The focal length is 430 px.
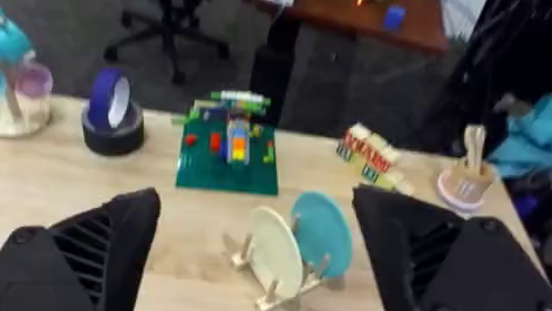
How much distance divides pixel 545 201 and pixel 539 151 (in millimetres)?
463

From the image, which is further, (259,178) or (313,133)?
(313,133)

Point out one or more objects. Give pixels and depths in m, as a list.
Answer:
- rack [272, 293]: 0.510 m

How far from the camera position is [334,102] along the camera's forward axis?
2.367m

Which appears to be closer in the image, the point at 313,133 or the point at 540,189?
the point at 540,189

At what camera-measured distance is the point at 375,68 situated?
8.884 feet

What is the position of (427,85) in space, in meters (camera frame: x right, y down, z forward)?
(0.923, -0.431, 2.692)

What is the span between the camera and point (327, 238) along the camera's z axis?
54.5cm

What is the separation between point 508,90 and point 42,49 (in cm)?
246.8

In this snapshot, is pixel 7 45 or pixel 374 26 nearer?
pixel 7 45

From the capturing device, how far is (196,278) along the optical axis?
546 mm

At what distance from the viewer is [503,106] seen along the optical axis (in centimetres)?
233.8

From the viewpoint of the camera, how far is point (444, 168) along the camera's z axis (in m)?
0.801

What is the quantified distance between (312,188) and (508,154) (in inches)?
60.68

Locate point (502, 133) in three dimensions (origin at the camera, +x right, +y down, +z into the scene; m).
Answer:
(1.108, -0.109, 2.170)

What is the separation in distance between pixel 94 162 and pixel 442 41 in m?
1.161

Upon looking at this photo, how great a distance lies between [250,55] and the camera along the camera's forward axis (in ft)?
8.315

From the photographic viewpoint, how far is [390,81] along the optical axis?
8.635 ft
